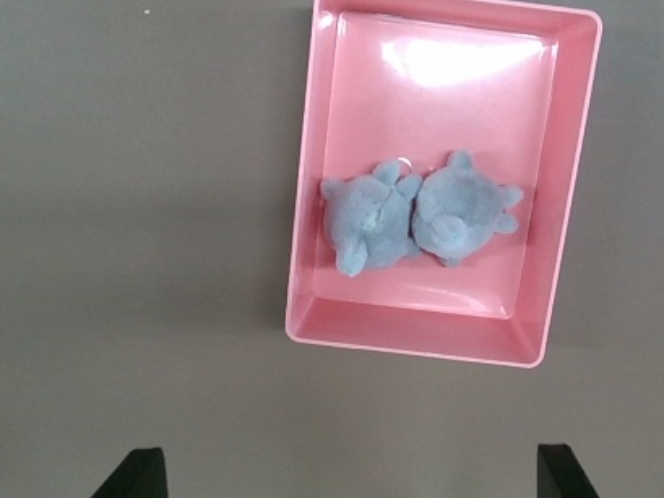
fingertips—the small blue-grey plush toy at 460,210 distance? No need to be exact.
0.44 metres
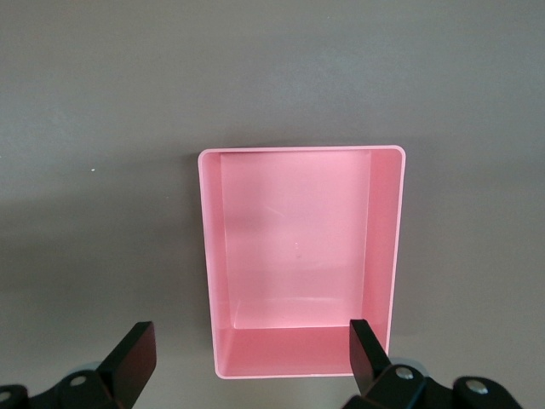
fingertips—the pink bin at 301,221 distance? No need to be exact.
0.35 metres
